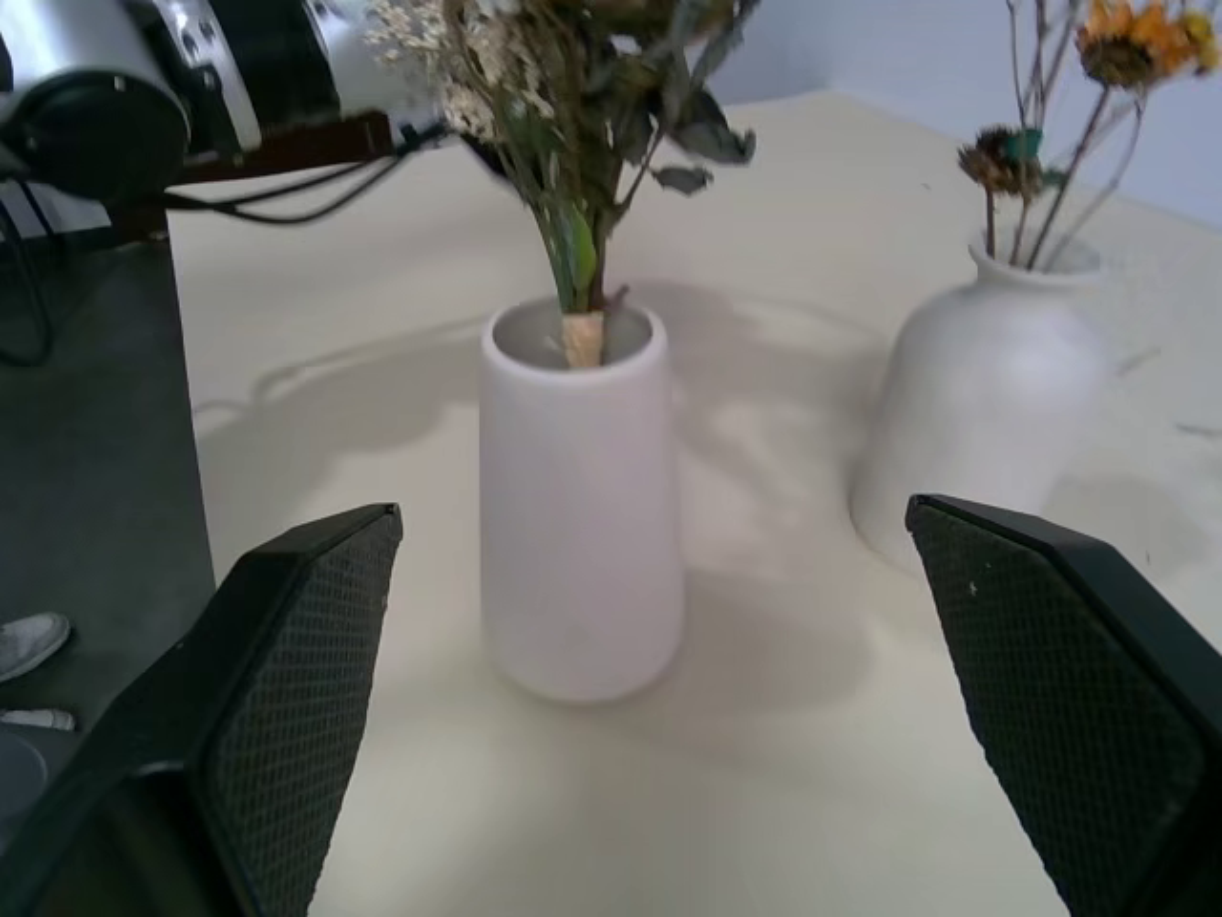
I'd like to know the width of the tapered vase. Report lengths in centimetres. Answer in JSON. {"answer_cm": 6.6}
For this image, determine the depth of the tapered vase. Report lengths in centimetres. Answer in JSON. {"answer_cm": 22.9}
